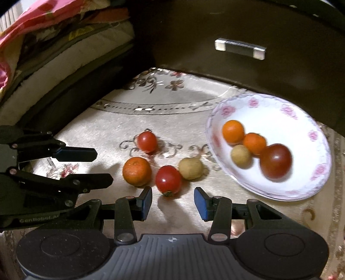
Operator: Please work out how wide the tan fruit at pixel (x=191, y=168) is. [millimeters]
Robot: 28 mm
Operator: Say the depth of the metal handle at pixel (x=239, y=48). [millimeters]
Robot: 210 mm
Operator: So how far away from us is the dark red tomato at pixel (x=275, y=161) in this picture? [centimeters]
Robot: 14.2 cm
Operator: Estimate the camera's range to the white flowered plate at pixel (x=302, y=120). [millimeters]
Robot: 185 mm
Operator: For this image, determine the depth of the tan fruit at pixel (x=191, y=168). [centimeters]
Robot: 17.4 cm
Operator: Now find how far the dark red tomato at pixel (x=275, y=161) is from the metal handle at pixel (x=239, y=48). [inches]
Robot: 7.7 in
